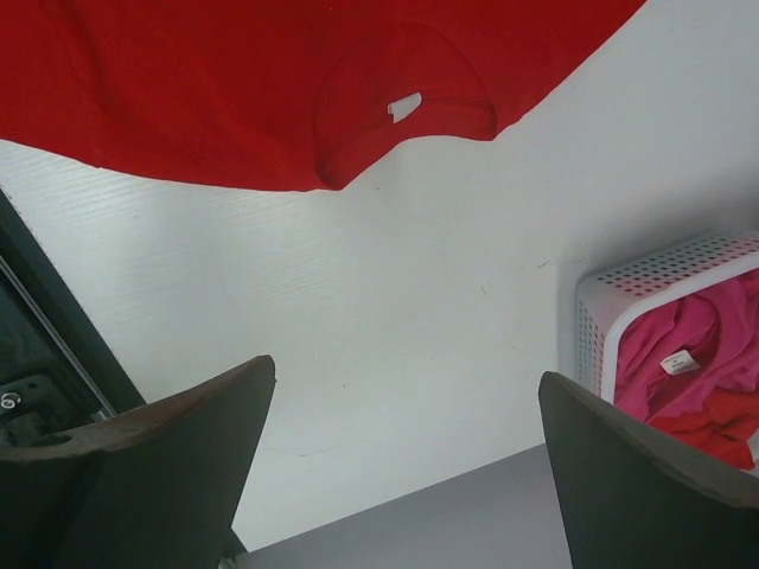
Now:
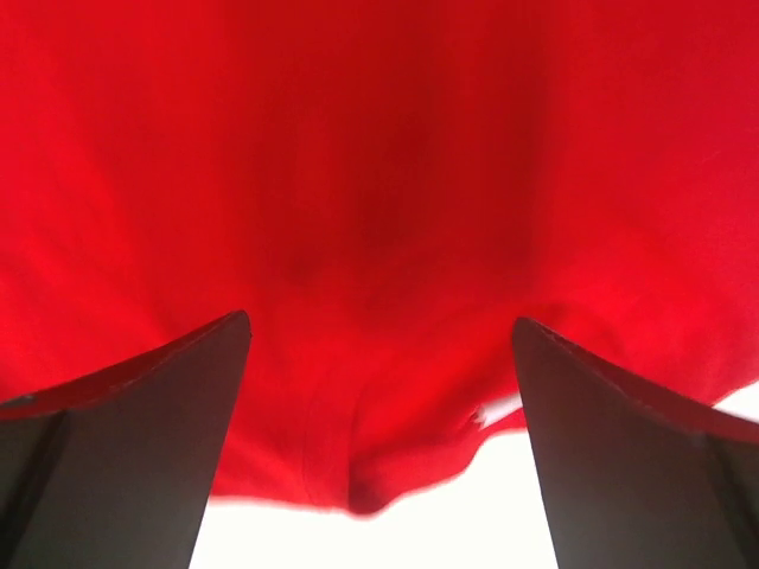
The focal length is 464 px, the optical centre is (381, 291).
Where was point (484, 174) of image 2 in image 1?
out of view
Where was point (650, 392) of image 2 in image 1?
on the gripper
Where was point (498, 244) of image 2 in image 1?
out of view
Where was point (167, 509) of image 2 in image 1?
on the gripper
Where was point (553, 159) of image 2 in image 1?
out of view
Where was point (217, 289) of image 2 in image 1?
out of view
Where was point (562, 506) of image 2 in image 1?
on the gripper
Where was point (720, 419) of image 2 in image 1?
on the gripper
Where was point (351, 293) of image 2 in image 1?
out of view
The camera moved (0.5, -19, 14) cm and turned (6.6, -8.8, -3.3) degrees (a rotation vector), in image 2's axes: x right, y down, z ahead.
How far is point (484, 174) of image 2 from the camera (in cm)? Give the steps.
Match in image 1: out of view, so can't triangulate
Estimated depth ≈ 17.1 cm
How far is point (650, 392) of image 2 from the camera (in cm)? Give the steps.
Match in image 1: it moves with the camera, so can't triangulate
Estimated depth ≈ 8.6 cm
